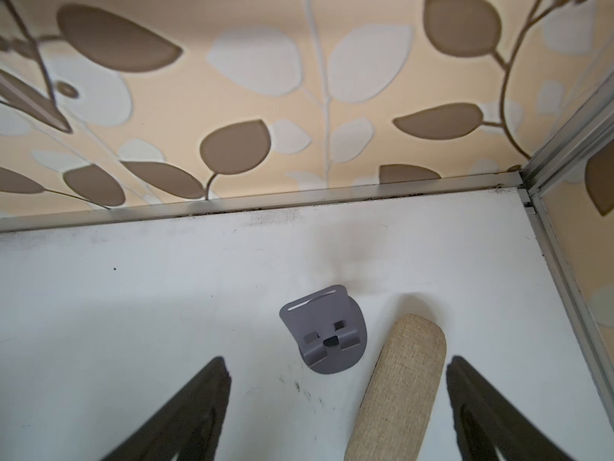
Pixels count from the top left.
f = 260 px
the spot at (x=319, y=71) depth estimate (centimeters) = 24.8
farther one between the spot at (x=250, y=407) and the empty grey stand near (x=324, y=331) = spot at (x=250, y=407)
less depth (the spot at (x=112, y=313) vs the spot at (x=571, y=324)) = spot at (x=571, y=324)
